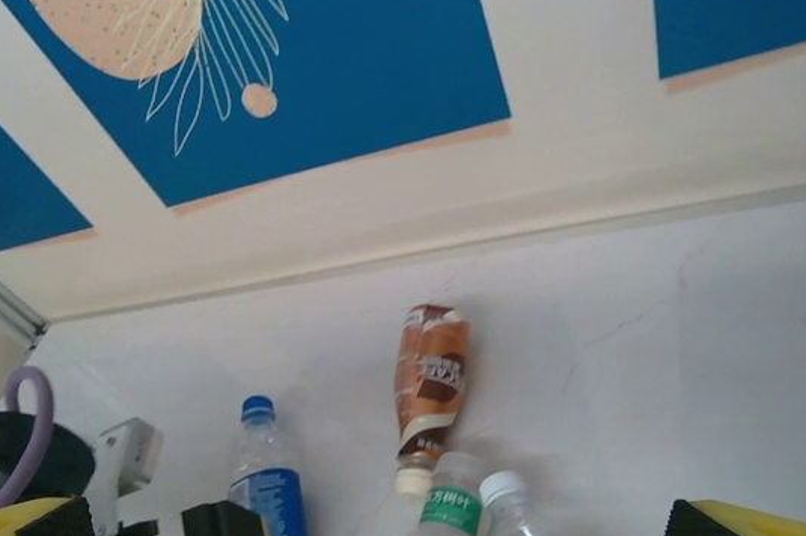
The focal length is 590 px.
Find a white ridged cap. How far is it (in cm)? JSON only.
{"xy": [506, 482], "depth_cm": 40.2}
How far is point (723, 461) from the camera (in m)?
0.398
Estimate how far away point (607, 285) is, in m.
0.534
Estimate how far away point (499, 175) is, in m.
0.592
